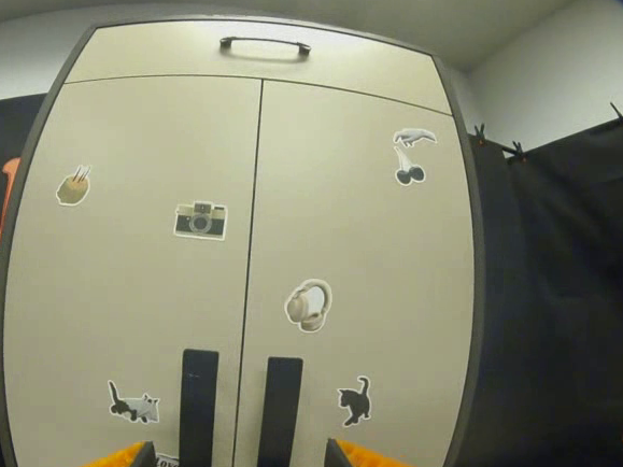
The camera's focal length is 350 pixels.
The point at (369, 65) sits 41.2 cm from the camera.
Looking through the camera, the point at (484, 415) is about 72.4 cm away.
The distance between the camera and the point at (210, 315) comes out to 28.4 cm.
Measured in 3D, the distance from the point at (484, 415) to the cabinet doors located at (245, 321) is 83.0 cm.
The camera's distance to the point at (30, 61) is greater than its distance to the point at (156, 145) by 95.8 cm.
The range from the camera to the cabinet doors located at (245, 321) is 29.0 cm.
In this image, the depth of the point at (207, 242) is roughly 29.8 cm.
